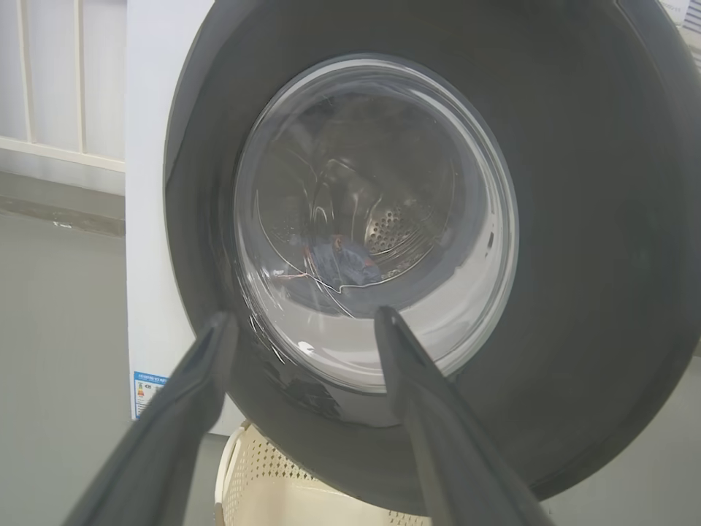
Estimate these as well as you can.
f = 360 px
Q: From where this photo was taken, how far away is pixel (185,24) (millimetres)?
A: 367 mm.
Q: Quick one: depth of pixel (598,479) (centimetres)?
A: 77.9 cm.
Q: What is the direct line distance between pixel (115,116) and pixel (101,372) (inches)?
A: 36.3 in.
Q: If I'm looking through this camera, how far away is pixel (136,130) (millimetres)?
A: 398 mm.
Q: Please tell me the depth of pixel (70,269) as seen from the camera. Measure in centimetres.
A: 97.4 cm.
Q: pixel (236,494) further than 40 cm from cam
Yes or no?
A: Yes.
